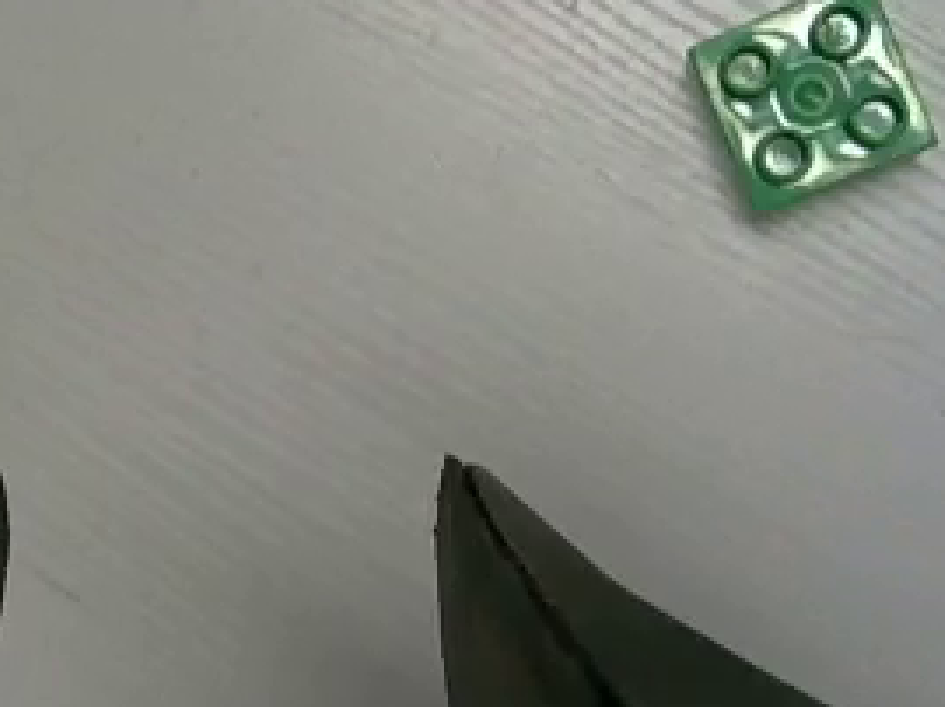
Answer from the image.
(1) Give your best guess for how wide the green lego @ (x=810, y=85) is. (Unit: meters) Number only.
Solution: 0.030
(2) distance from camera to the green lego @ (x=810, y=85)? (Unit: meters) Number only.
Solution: 0.229
